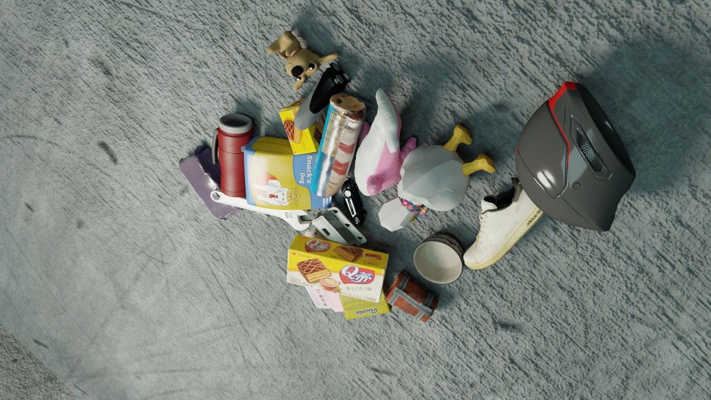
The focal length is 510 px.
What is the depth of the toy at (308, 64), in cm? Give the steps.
Opposite edges: (294, 89), (338, 53)
Actual span across the view ≈ 12.1 cm
Span in the image = √((338 − 294)² + (89 − 53)²) = 57 px
Distance = focal length × actual span ÷ span in the image = 510 × 12.1 ÷ 57 = 108.3 cm
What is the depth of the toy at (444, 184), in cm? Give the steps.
Opposite edges: (388, 230), (484, 153)
Actual span across the view ≈ 24.8 cm
Span in the image = √((484 − 388)² + (230 − 153)²) = 123 px
Distance = focal length × actual span ÷ span in the image = 510 × 24.8 ÷ 123 = 102.8 cm
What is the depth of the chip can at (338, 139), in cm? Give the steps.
Opposite edges: (350, 95), (326, 198)
Actual span across the view ≈ 22.7 cm
Span in the image = √((350 − 326)² + (198 − 95)²) = 106 px
Distance = focal length × actual span ÷ span in the image = 510 × 22.7 ÷ 106 = 109.2 cm
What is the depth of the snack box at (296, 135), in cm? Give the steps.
Opposite edges: (302, 98), (302, 154)
Actual span across the view ≈ 12.4 cm
Span in the image = 154 − 98 = 56 px
Distance = focal length × actual span ÷ span in the image = 510 × 12.4 ÷ 56 = 112.9 cm
